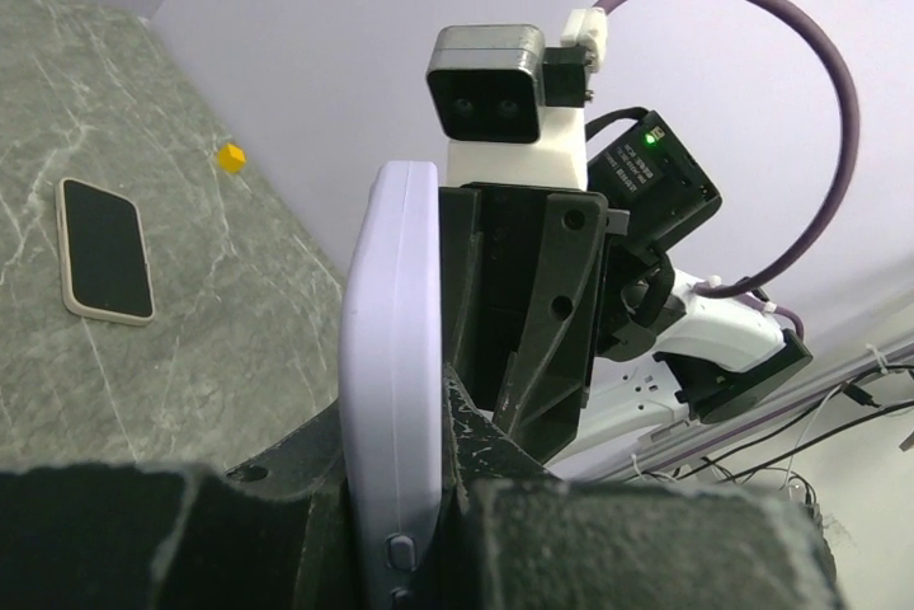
<question>What's the grasp width for the phone at (99, 228)? (in metres) A rough figure will do. Answer in a sentence.</question>
<answer>The width of the phone at (99, 228) is 0.08 m.</answer>
<question>How far is the phone at (99, 228) from where the picture was taken? (in metres) A rough figure will do. Answer in a sentence.</question>
<answer>The phone at (99, 228) appears at a camera distance of 0.51 m.</answer>
